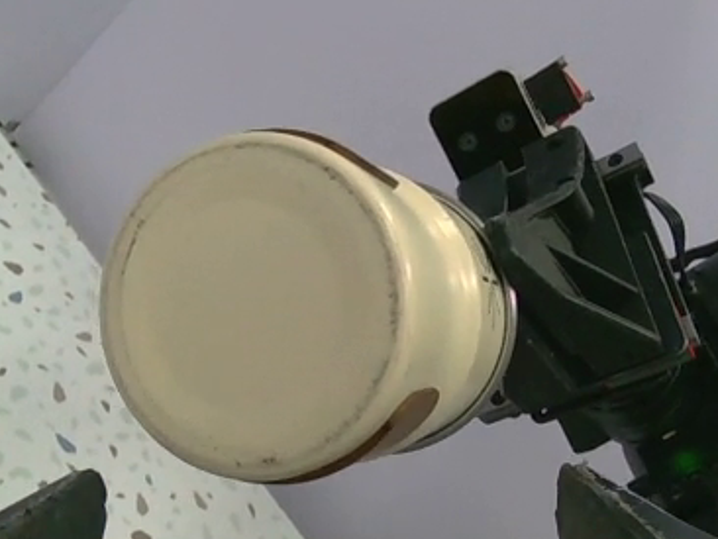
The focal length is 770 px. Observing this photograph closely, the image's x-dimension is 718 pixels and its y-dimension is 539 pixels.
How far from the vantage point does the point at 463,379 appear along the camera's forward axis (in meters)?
0.165

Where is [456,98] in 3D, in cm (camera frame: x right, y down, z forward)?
(4.1, -7.1, 33.2)

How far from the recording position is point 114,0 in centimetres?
85.6

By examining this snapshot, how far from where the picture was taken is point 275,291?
136 millimetres

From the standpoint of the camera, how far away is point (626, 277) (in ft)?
0.841

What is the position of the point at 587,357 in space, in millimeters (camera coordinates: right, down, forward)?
(71, 27, 234)

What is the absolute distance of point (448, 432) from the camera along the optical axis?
0.593 ft

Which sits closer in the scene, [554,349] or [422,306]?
[422,306]

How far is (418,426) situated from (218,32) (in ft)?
2.500

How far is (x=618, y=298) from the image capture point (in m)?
0.249

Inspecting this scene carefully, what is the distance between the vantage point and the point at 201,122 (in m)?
0.856

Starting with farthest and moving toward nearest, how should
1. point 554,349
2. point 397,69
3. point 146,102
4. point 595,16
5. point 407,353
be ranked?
point 146,102
point 397,69
point 595,16
point 554,349
point 407,353

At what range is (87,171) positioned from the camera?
2.960 feet

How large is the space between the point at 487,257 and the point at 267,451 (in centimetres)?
8.6

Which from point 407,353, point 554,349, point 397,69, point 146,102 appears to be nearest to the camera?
point 407,353

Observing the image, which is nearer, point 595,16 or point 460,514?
point 595,16

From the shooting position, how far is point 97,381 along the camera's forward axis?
2.313ft

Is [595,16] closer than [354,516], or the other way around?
[595,16]

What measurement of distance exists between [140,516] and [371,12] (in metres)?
0.527

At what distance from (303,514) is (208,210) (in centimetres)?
75.9

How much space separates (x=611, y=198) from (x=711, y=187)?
457 mm

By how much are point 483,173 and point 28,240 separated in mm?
596

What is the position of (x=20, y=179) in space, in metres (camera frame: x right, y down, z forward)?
(-0.357, -0.094, 0.824)
